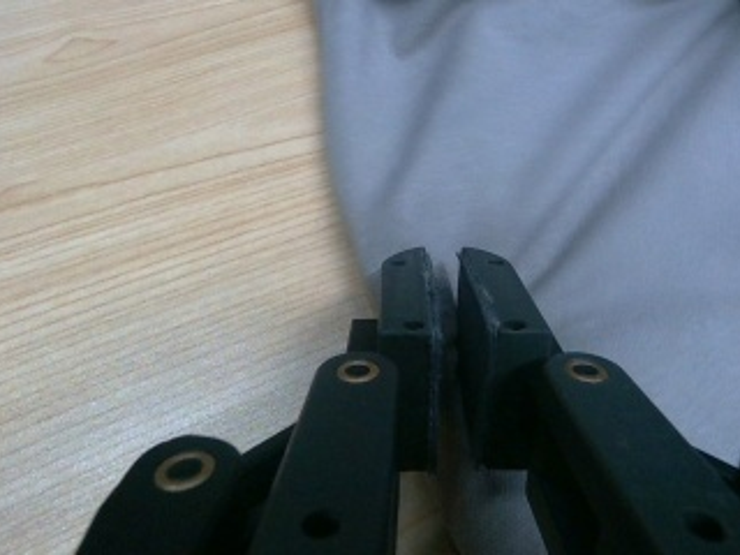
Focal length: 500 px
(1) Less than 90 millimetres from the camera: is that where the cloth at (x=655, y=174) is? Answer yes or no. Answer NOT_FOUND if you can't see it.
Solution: No
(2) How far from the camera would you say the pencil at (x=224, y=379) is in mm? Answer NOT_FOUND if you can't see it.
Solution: NOT_FOUND
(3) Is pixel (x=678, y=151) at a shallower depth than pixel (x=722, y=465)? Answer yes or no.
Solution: No
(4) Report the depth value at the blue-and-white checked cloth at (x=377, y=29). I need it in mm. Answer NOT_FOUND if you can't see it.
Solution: NOT_FOUND
